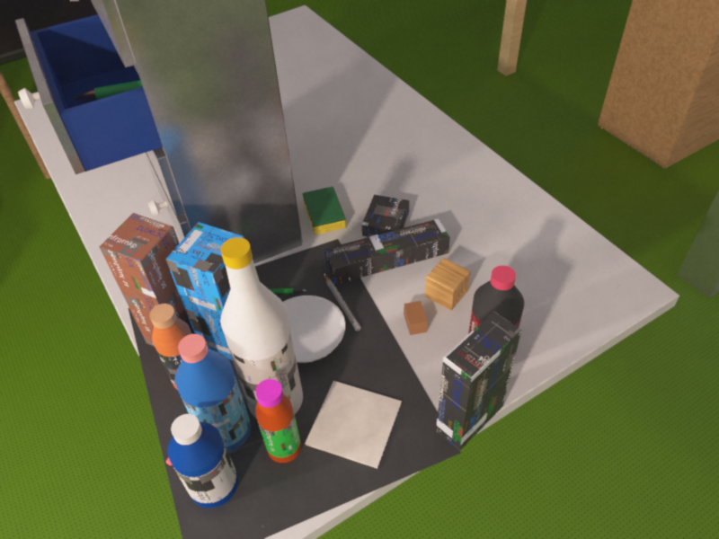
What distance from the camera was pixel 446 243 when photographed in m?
1.040

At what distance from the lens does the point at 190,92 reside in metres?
0.808

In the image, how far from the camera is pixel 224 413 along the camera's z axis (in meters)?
0.778

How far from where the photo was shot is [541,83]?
252.7 cm

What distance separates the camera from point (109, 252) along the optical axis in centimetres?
80.8

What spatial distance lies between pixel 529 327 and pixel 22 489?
4.083ft

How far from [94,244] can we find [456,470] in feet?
3.040

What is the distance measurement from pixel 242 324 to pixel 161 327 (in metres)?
0.147

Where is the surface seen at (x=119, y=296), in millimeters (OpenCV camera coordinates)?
(-382, 44, 1028)

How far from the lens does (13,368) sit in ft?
5.677

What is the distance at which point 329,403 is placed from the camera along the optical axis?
34.60 inches

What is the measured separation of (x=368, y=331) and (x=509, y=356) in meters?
0.260

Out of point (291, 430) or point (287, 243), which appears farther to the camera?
point (287, 243)

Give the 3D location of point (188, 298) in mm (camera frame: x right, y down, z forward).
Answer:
(-227, 39, 859)

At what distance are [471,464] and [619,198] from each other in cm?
106.2

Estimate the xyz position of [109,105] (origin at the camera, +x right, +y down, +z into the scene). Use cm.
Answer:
(-30.6, -20.1, 79.2)

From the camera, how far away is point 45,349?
1.770 meters

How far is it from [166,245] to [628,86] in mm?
1827

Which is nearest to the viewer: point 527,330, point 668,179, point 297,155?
point 527,330

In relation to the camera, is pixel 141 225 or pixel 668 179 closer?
pixel 141 225

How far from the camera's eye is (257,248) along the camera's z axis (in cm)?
104.3

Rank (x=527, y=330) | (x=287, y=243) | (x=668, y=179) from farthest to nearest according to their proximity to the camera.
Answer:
(x=668, y=179)
(x=287, y=243)
(x=527, y=330)
